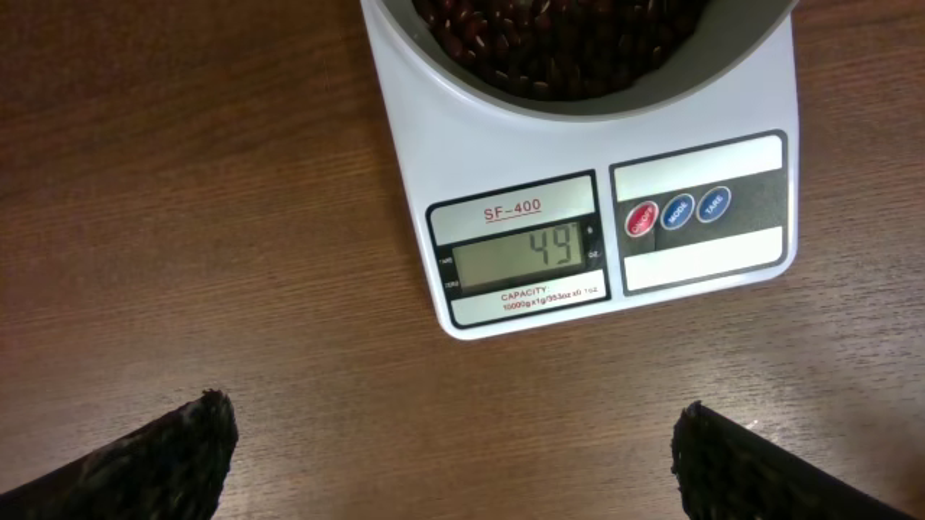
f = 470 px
**Question:** What horizontal-and-vertical displacement aligns the gripper with the white scale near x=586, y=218 in metres? A rough figure will do.
**Answer:** right: 0.05, then up: 0.00

**Question:** how far the red button from gripper fingers
Give it in metres. A rough figure will do.
**Answer:** 0.13

**Question:** How far does the hand need to go straight ahead to be even with the white scale in metres? A rough figure will do.
**Answer:** 0.11

